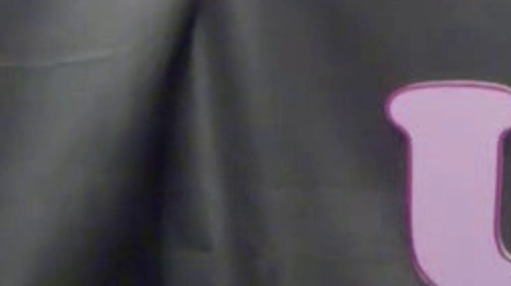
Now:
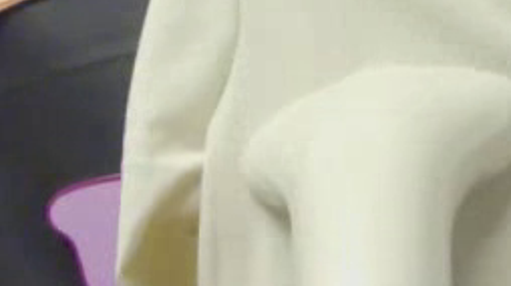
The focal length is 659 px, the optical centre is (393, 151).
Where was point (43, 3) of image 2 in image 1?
out of view
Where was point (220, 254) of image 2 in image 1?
out of view
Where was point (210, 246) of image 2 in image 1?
out of view
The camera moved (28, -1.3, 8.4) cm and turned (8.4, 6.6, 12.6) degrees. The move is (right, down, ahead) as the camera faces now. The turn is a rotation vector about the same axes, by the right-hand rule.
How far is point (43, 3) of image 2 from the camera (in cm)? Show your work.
Match in image 1: out of view, so can't triangulate
Depth by eye ≈ 65.0 cm
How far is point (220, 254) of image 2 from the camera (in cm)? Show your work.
Match in image 1: out of view, so can't triangulate
Depth by eye ≈ 25.3 cm
